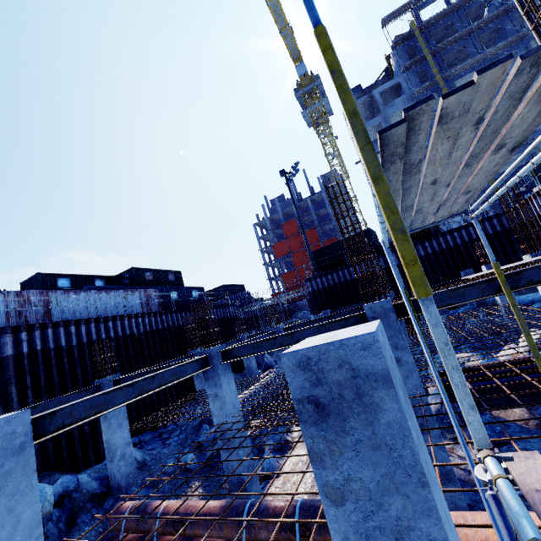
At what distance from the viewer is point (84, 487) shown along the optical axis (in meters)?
9.43

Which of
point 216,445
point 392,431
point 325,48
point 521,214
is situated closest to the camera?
point 392,431

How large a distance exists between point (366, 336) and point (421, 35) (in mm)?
51601

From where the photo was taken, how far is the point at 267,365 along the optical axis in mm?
25594

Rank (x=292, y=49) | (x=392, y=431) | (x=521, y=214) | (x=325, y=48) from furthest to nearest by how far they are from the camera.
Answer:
(x=292, y=49)
(x=521, y=214)
(x=325, y=48)
(x=392, y=431)

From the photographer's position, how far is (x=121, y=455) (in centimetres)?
945

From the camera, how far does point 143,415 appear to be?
15469 millimetres

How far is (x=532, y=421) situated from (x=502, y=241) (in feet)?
53.0

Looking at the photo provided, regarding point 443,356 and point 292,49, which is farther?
point 292,49

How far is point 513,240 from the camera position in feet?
61.9

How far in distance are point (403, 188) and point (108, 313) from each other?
66.0 ft

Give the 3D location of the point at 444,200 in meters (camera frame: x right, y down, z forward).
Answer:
(2.43, -0.98, 3.79)

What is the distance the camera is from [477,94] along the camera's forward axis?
1.66 meters

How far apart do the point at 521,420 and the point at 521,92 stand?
4.14 metres

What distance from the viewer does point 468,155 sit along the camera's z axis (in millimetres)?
2506

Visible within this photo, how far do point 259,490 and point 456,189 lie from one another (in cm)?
880

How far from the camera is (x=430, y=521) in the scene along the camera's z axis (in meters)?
1.35

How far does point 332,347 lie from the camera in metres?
1.60

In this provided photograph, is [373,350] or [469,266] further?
[469,266]

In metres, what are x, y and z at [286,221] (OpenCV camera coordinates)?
(3.90, -12.11, 67.38)

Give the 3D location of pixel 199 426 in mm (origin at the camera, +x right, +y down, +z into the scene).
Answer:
(-3633, 8027, 13922)

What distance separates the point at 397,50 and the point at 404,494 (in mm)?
51274

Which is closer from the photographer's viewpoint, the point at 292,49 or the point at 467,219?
the point at 467,219
